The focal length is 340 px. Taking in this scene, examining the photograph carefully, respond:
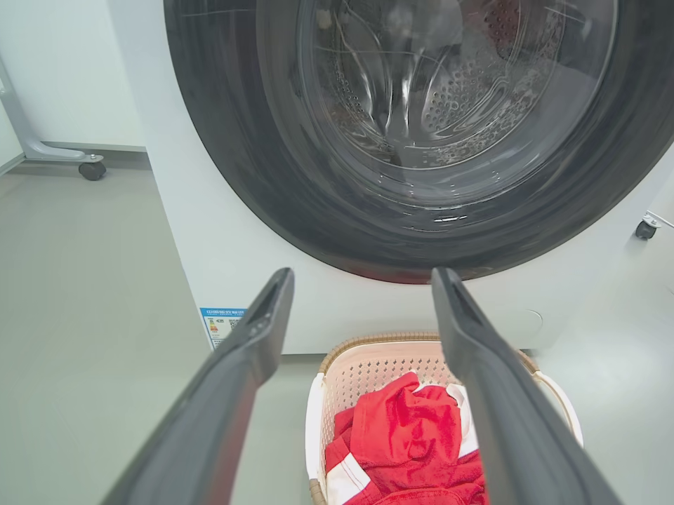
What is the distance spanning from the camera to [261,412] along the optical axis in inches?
20.85

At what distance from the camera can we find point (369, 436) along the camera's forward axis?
1.402ft

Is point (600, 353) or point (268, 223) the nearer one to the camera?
point (268, 223)

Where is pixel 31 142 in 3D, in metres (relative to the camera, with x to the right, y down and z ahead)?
(-0.913, -0.329, 1.068)

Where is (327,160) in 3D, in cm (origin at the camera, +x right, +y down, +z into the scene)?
(-0.9, -9.6, 36.7)

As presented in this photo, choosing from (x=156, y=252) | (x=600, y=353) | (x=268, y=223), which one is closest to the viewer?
(x=268, y=223)

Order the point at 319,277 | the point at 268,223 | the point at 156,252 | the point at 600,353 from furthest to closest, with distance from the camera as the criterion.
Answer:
the point at 156,252, the point at 600,353, the point at 319,277, the point at 268,223

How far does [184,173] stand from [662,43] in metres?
0.476

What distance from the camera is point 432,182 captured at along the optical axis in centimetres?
40.2

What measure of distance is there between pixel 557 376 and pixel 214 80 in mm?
708

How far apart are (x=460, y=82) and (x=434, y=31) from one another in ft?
0.193

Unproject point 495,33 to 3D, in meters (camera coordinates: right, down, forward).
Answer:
(0.159, -0.221, 0.339)

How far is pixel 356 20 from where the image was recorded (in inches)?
12.62

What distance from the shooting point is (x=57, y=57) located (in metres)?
0.941

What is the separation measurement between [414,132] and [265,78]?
0.560ft

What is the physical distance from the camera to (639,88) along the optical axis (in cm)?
31.7

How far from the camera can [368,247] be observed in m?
0.406

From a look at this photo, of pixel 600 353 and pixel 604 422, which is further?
pixel 600 353

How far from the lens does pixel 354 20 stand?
32.0 cm

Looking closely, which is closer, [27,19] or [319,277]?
[319,277]

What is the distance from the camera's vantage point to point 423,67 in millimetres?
359

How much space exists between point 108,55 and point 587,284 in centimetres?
119.8

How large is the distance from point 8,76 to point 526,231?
1.337 m
